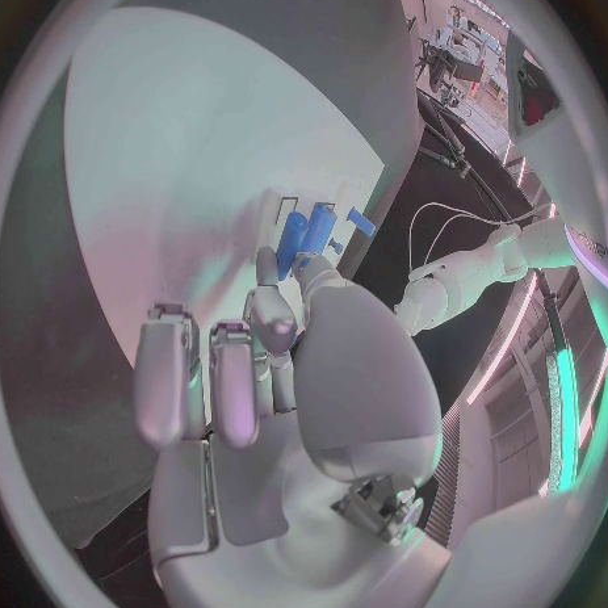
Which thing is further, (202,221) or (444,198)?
(444,198)

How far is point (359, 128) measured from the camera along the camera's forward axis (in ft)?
0.506

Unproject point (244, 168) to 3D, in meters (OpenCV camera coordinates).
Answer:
(-0.034, -0.064, 0.089)

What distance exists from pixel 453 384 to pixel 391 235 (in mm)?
904

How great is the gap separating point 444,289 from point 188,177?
1.407 feet

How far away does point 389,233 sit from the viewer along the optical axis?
70.2 cm

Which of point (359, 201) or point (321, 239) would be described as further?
point (359, 201)

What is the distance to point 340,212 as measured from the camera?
23.6cm

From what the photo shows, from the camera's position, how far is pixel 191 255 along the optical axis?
0.299ft

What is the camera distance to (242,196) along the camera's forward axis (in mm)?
100

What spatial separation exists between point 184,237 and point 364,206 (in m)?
0.319

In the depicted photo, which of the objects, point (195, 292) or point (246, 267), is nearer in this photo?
point (195, 292)

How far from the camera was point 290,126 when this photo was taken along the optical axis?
3.75 inches

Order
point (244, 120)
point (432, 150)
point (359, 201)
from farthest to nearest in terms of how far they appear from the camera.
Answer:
point (432, 150) → point (359, 201) → point (244, 120)

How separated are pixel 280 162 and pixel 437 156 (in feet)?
2.508

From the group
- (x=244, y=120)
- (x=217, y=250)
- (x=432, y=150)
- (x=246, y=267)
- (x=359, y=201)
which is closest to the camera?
(x=244, y=120)

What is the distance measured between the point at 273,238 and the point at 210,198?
67 mm

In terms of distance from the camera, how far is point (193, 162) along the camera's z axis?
6.4 cm

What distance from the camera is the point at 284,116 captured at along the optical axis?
87 mm

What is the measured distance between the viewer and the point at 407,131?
0.972 feet

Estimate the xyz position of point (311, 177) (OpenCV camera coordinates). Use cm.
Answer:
(0.7, -9.1, 14.5)

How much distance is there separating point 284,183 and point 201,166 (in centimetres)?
6.7

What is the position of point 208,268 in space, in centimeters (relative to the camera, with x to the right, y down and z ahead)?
(-6.4, -1.9, 10.8)
